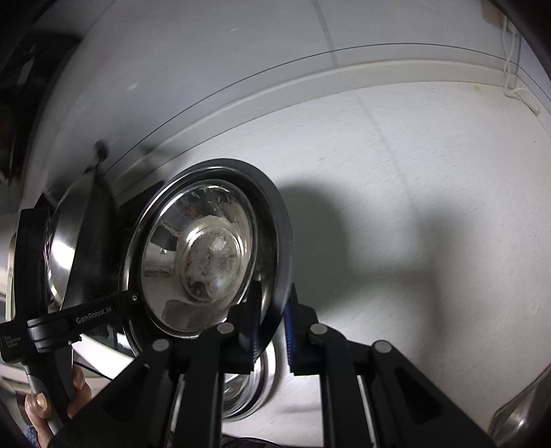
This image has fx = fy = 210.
shallower of the spot at pixel column 242, row 336 and the spot at pixel column 125, row 167 - The spot at pixel column 242, row 336
depth reading for the spot at pixel column 414, row 254 - 19.8 cm
farther from lens, the spot at pixel column 176, row 140 or the spot at pixel column 295, row 329 - The spot at pixel column 176, row 140
the spot at pixel column 329, row 270 distance from viewpoint - 23.2 cm
d(the spot at pixel column 295, row 329, the spot at pixel column 416, row 123) - 34.5 cm
